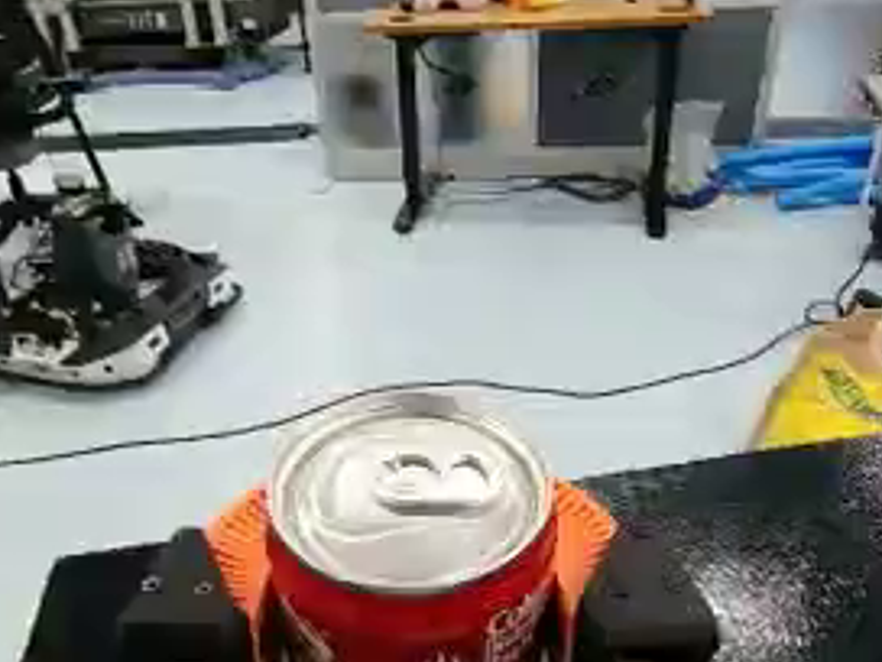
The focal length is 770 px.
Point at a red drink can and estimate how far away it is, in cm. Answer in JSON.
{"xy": [410, 504], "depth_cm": 15.1}
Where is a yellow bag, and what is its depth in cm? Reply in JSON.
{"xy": [841, 391], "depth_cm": 144.8}
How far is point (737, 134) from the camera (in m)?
2.985
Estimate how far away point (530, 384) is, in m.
1.926
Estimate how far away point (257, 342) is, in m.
2.150
